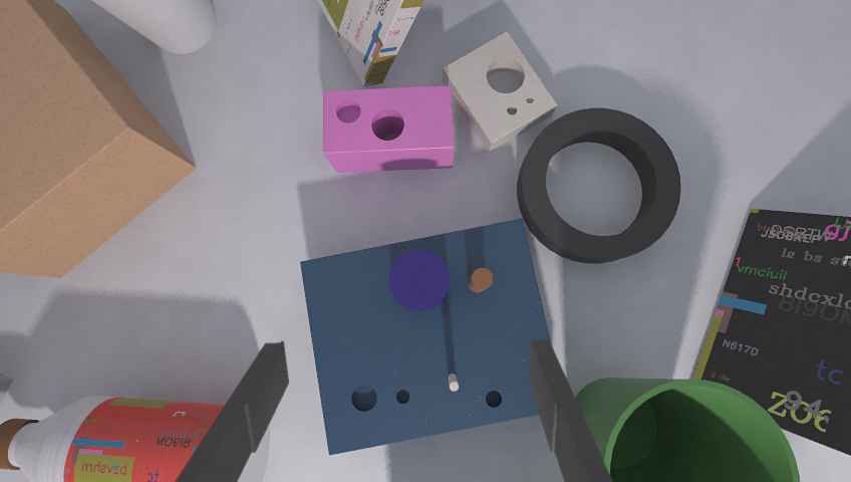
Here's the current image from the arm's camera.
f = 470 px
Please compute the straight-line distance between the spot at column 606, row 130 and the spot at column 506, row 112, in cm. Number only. 7.1
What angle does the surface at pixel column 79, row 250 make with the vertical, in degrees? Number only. 0
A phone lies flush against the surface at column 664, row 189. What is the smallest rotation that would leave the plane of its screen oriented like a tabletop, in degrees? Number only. 0
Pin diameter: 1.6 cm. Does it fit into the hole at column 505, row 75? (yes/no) yes
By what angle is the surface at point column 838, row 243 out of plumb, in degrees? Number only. 43
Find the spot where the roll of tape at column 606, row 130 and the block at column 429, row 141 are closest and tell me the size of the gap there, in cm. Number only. 5.0
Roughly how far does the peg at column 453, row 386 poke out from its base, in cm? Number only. 3.7
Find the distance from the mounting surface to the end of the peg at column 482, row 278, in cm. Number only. 3.9
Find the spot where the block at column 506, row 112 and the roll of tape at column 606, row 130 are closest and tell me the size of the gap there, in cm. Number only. 1.0
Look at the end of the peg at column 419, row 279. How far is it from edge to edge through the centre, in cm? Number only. 3.6
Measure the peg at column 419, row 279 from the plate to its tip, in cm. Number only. 2.6
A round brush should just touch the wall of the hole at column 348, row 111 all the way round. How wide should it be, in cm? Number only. 1.7
